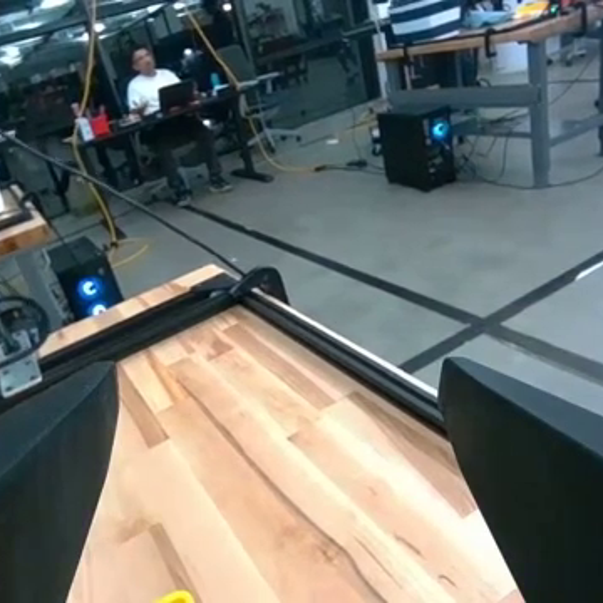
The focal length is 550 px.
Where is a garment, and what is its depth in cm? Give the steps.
Position in the image: (144, 84)
Endpoints: (136, 107), (163, 69)
Span in pixels = √((163 − 136)² + (107 − 69)²) = 47 px
Physical span ≈ 36.4 cm
Distance from the camera = focal length × physical span ÷ span in pixels = 550 × 36.4 ÷ 47 = 426.0 cm
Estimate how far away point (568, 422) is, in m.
0.08
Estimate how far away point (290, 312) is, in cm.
69.7
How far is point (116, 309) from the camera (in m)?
0.87
